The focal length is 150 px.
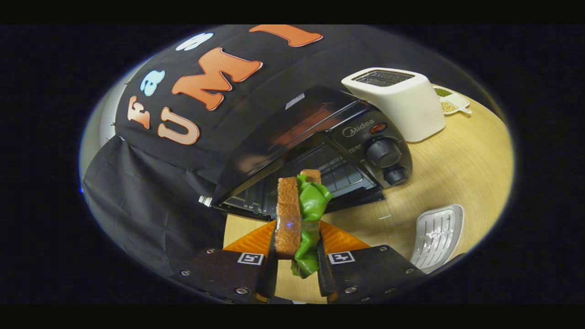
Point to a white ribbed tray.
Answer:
[436,237]

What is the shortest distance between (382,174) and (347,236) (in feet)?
0.374

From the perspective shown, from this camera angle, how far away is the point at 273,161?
0.561ft

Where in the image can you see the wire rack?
[340,176]

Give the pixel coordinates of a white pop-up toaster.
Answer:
[395,103]

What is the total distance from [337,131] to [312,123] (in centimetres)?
4.0

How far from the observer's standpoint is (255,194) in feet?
1.245

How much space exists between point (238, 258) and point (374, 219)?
0.226 metres

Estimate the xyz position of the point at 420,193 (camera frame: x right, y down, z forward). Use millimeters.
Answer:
(196, 41, 174)

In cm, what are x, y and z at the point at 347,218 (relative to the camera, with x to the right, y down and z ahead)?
(9.6, 10.4, 25.7)

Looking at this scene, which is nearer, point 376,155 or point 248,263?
point 248,263

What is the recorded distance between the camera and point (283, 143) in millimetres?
177

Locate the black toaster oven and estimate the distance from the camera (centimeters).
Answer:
(315,137), 14.0 centimeters

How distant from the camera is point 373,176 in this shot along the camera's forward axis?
0.178m

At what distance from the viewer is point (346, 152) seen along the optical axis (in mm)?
145

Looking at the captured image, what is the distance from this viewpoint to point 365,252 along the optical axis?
7.0 cm

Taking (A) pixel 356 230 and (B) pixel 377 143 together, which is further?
(A) pixel 356 230

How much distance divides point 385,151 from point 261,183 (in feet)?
1.152

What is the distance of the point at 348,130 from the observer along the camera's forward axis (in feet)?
0.411

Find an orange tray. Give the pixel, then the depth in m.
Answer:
(343, 240), 0.095 m

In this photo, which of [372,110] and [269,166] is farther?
[269,166]

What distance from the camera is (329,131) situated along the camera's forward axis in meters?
0.128
